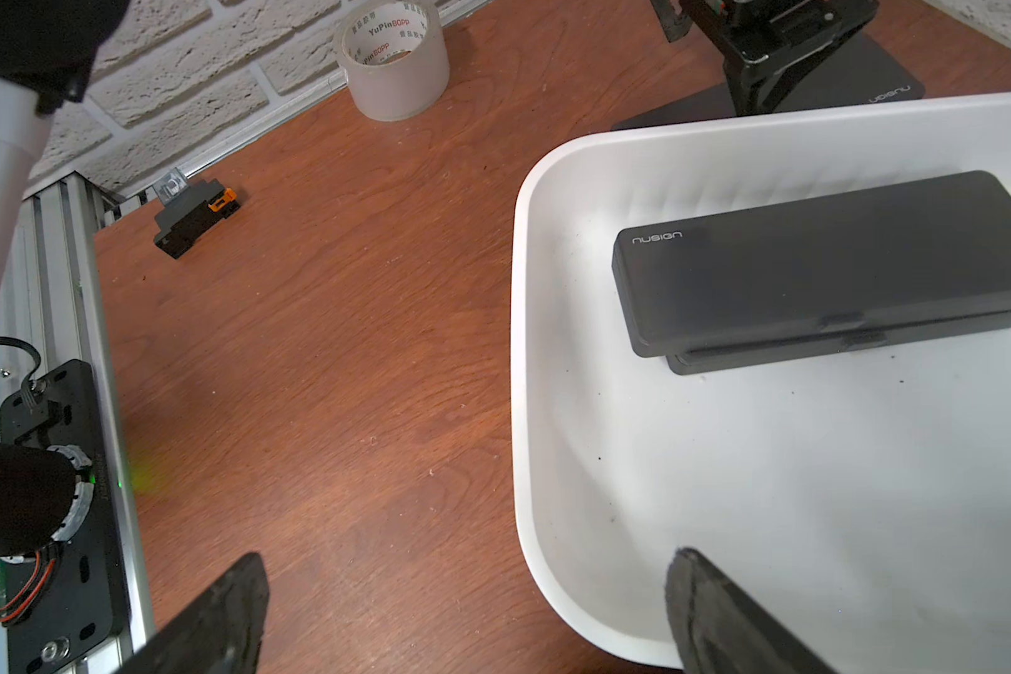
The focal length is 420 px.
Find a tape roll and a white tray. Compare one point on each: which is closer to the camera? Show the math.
Tape roll: at (381, 74), depth ≈ 35.8 cm
White tray: at (877, 482), depth ≈ 22.2 cm
Compare the depths: 22.2 < 35.8
Closer to the camera: white tray
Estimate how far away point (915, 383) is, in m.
0.235
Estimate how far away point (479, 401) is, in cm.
28.2
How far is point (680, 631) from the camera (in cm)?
9.2
